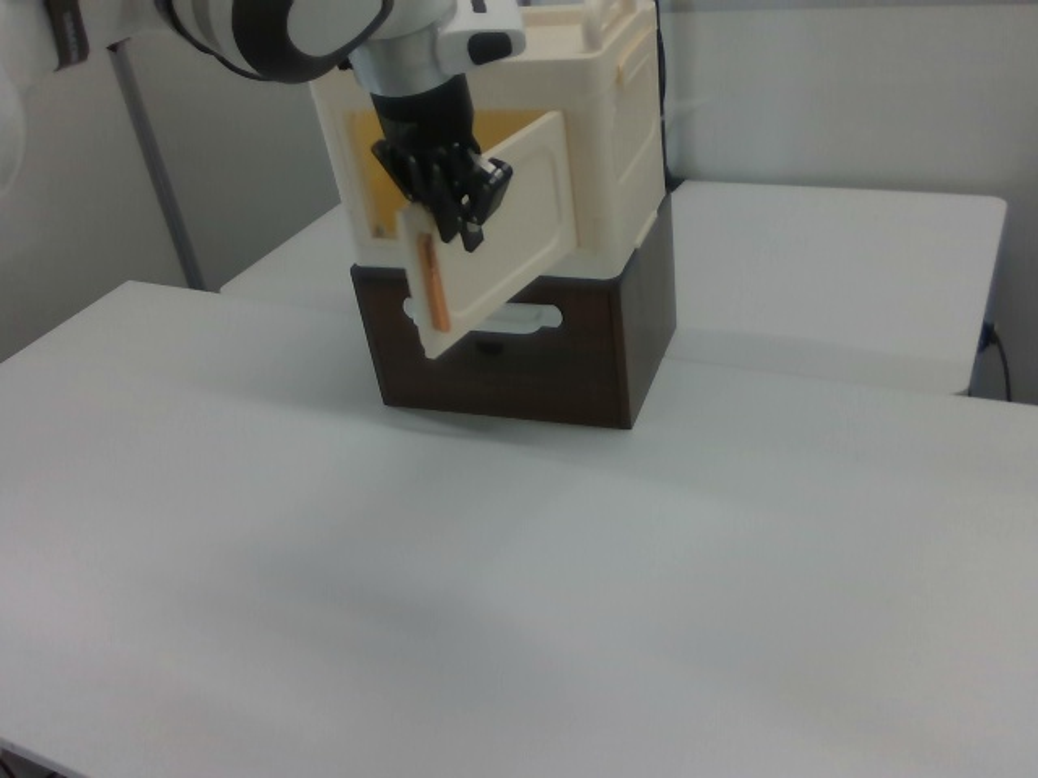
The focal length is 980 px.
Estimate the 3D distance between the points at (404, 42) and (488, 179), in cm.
13.5
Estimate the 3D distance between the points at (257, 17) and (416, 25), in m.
0.127
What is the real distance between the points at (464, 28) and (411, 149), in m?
0.107
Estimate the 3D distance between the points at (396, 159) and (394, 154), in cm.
0.7
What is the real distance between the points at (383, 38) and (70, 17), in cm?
19.9
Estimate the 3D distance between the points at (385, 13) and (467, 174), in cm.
17.3
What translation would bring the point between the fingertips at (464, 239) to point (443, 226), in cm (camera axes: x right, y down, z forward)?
-1.8, -1.0, -1.3
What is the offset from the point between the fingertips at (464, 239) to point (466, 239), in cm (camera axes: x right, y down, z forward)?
0.3, 0.4, -2.5
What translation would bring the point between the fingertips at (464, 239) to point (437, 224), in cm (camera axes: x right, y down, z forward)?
-2.4, -1.1, -1.4
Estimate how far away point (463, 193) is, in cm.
82.1
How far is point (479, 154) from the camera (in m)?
0.788
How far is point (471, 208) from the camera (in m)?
0.831
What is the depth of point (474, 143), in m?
0.782
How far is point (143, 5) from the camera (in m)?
0.654
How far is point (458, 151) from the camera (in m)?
0.775
